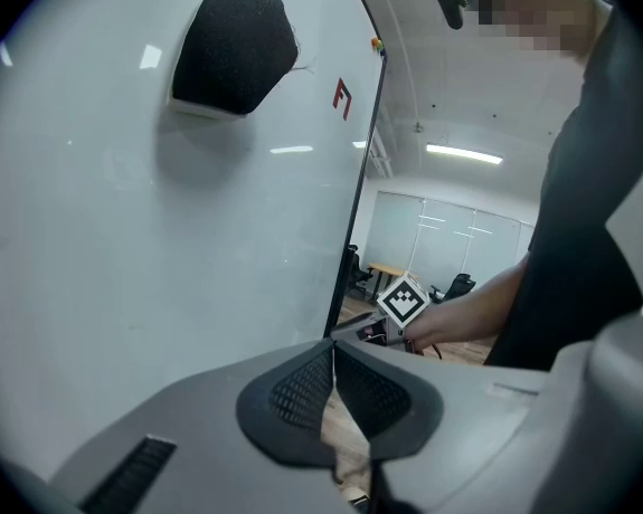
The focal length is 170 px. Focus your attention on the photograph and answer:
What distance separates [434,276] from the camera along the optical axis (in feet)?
10.47

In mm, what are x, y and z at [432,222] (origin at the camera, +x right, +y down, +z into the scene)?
(2356, -732, 3169)

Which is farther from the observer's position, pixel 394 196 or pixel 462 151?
pixel 394 196

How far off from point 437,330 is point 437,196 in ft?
12.83

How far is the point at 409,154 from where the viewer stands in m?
3.23

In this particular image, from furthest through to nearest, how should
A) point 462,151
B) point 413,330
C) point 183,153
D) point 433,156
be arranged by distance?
point 433,156, point 462,151, point 413,330, point 183,153

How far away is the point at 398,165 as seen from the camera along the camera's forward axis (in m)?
3.39

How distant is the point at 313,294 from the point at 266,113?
0.27m

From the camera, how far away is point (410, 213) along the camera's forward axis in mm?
3358

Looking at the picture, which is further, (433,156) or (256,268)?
(433,156)

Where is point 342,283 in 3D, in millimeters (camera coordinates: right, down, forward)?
(50, 62, 393)

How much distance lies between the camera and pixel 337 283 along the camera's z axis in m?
0.38

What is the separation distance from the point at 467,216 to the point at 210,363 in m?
4.27

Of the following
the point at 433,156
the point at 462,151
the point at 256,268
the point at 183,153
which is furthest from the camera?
the point at 433,156

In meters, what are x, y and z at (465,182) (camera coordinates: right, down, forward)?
(3.079, -1.606, 2.763)

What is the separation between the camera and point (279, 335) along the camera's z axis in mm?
236

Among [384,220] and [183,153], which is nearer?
[183,153]

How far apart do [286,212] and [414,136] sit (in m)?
4.08

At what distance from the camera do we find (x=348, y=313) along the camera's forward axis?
2689mm

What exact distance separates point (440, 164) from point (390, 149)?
1.16 metres

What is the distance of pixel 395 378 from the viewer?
60 mm

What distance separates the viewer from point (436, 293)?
2943mm

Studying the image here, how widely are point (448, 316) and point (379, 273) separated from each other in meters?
3.35
